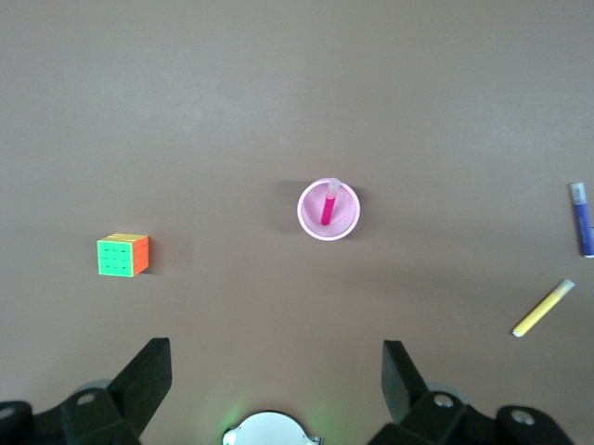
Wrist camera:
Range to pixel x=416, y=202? It's 61.2 cm away.
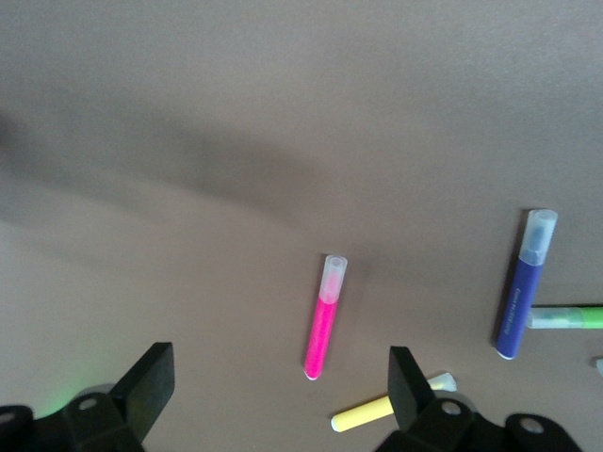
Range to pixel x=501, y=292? It's 26.3 cm away.
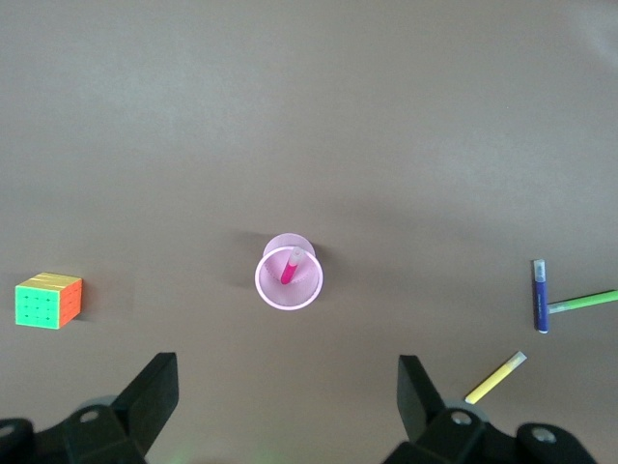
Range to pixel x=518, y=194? It's 59.0 cm away.
